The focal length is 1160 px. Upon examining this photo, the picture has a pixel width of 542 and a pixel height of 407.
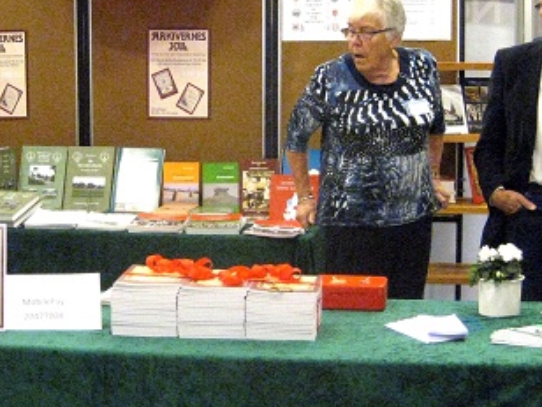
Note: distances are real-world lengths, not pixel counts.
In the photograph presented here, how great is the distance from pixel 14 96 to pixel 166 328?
7.89 ft

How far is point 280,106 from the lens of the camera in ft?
15.0

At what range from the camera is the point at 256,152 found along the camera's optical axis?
15.2ft

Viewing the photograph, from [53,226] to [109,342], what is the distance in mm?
1517

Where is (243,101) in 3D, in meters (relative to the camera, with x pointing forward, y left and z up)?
(4.57, 0.11, 0.40)

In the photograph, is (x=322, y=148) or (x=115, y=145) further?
(x=115, y=145)

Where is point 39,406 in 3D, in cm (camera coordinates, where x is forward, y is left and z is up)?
(250, 50, -44)

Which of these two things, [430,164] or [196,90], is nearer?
[430,164]

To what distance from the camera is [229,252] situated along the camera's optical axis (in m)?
3.83

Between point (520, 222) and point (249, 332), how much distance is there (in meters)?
1.08

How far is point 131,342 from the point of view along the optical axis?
2508 mm

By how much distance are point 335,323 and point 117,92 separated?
7.20 ft

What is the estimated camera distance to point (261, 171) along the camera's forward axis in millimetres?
4354

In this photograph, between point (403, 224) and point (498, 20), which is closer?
point (403, 224)

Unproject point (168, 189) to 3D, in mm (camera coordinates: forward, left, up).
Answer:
(4363, 387, 53)

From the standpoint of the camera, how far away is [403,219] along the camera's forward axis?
134 inches

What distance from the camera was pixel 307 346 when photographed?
2.49m

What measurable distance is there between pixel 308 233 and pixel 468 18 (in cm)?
177

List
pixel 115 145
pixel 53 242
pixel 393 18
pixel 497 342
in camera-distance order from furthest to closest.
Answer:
pixel 115 145 > pixel 53 242 > pixel 393 18 > pixel 497 342

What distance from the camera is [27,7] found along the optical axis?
182 inches

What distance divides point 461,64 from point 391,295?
4.27 ft

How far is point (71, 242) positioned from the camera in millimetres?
3916

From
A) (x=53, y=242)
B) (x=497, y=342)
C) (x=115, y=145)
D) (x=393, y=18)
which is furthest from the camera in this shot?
(x=115, y=145)
